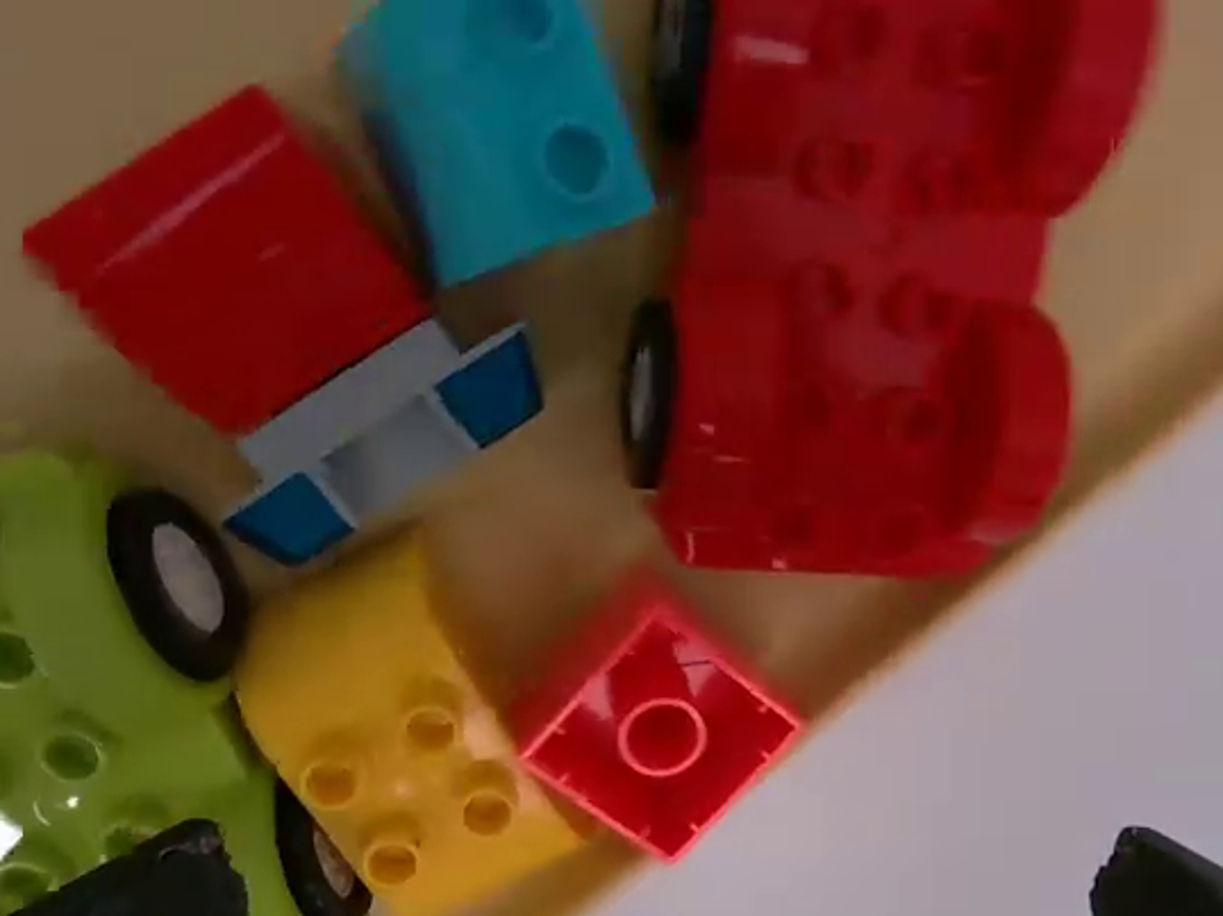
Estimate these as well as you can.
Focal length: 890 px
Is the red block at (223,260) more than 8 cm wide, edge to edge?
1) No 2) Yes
1)

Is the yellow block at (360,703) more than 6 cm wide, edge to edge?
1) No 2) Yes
1)

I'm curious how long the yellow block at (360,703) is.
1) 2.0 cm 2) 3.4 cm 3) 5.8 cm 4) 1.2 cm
3)

